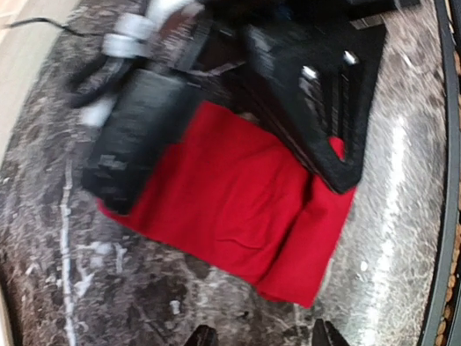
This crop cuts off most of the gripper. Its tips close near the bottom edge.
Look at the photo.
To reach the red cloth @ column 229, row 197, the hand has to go left.
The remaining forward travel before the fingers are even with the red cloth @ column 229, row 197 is 7.9cm.
